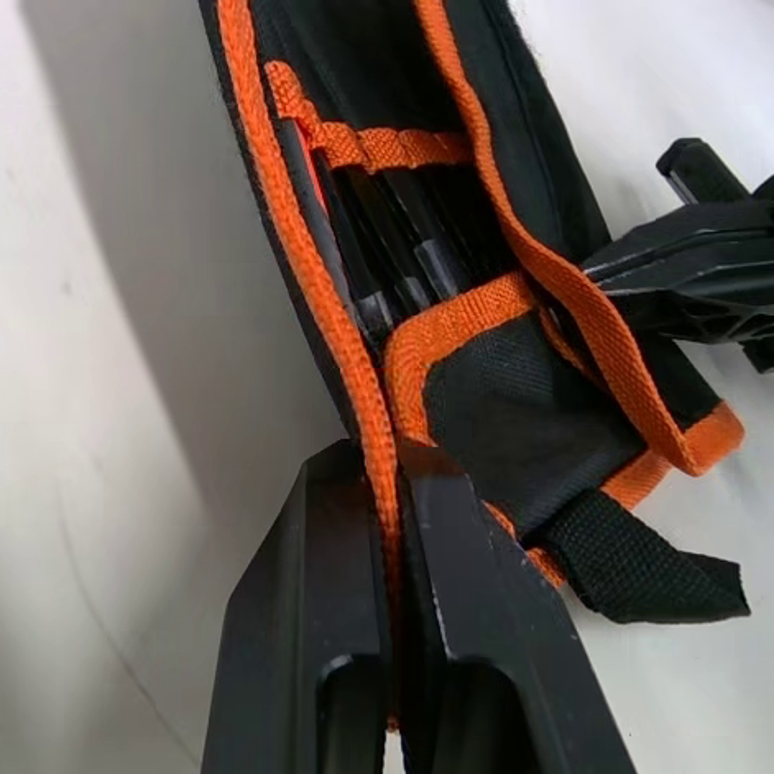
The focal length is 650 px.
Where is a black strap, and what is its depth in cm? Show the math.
Pixel: (626, 574)
Opposite edges: (618, 619), (661, 538)
Apparent size = √((661 − 618)² + (619 − 538)²) = 92 px
Real size ≈ 1.8 cm
Depth = focal length × real size / apparent size = 650 × 1.8 / 92 = 12.7 cm
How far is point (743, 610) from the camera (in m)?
0.136
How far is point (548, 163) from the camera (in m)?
0.172
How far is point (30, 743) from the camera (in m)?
0.080
